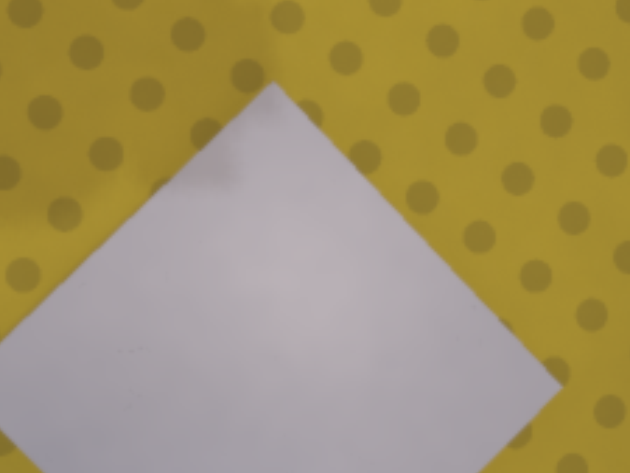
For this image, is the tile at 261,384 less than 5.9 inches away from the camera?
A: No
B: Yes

A: No

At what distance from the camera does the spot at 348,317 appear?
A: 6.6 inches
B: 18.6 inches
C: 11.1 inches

C: 11.1 inches

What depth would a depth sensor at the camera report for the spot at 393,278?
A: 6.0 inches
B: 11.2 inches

B: 11.2 inches

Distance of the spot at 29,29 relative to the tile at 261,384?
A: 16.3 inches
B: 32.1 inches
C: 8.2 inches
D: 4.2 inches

D: 4.2 inches

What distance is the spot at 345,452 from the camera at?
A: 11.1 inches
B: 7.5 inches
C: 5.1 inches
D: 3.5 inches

A: 11.1 inches

